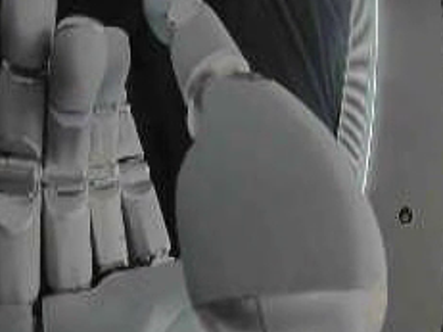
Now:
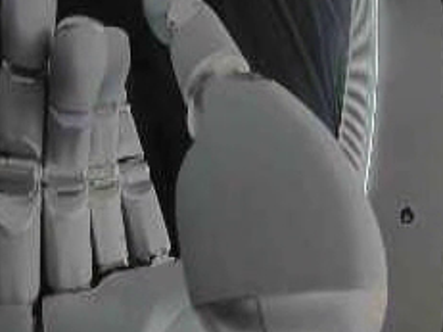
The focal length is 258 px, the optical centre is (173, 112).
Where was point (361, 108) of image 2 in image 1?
[360, 108]
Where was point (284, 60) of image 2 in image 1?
[284, 60]
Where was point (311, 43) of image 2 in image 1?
[310, 42]
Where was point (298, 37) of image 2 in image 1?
[297, 37]
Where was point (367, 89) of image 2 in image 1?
[366, 89]
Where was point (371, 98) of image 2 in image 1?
[370, 98]
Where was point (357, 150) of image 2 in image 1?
[356, 150]
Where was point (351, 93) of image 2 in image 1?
[350, 93]
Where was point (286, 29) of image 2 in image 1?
[285, 29]
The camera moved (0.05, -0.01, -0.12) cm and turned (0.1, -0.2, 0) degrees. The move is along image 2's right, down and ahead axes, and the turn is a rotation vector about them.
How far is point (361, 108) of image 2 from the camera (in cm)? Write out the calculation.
Match in image 1: (360, 108)
Lens distortion: too large to triangulate
Depth ≈ 128.3 cm
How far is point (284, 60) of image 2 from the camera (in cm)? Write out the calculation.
Match in image 1: (284, 60)
Lens distortion: too large to triangulate
Depth ≈ 101.0 cm
